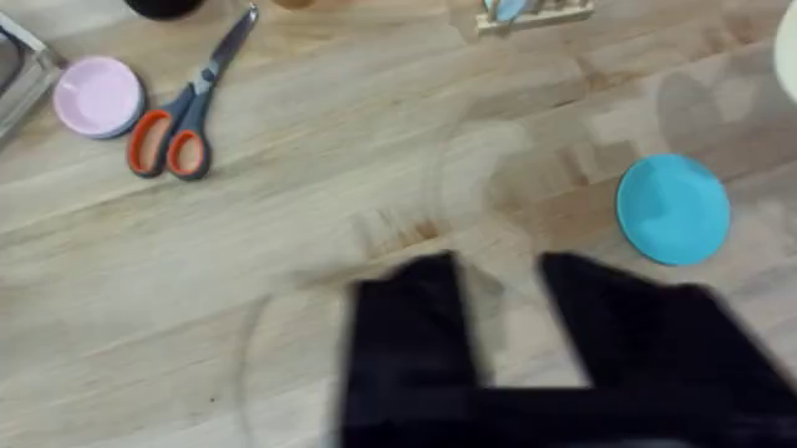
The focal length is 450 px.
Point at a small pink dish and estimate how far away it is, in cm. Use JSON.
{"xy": [97, 96], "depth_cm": 44.5}
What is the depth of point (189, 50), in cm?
47.0
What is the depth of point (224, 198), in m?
0.446
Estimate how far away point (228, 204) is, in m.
0.445
